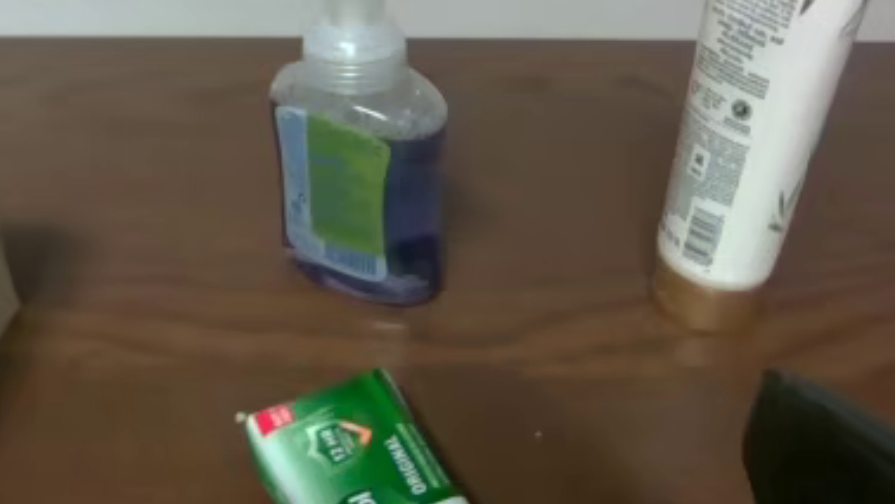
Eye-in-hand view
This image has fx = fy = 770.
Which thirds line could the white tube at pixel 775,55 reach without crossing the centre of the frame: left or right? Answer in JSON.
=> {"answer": "right"}
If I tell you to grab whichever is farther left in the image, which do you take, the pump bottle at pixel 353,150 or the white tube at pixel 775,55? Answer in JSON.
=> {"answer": "the pump bottle"}
